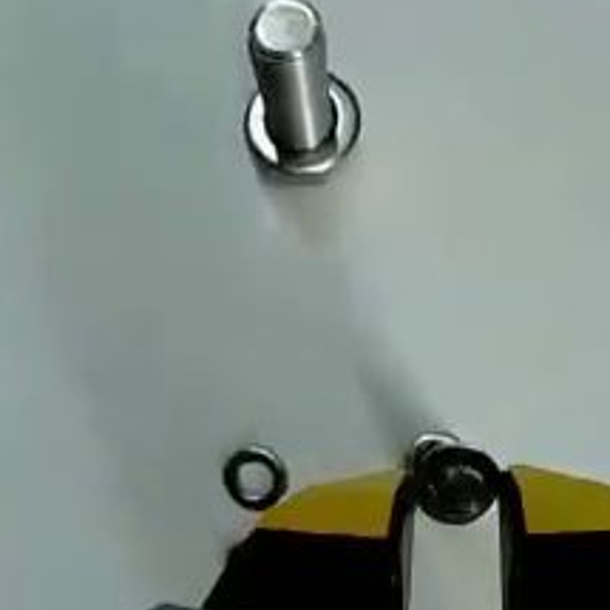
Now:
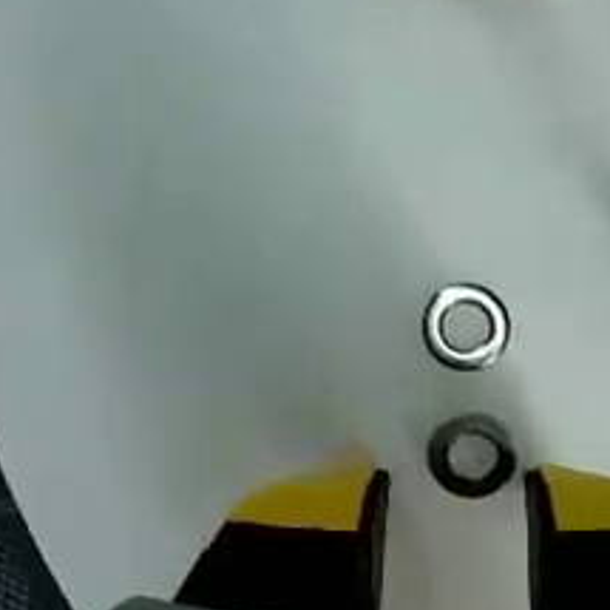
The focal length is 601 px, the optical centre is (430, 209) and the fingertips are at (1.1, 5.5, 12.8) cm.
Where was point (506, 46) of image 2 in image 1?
[316, 246]
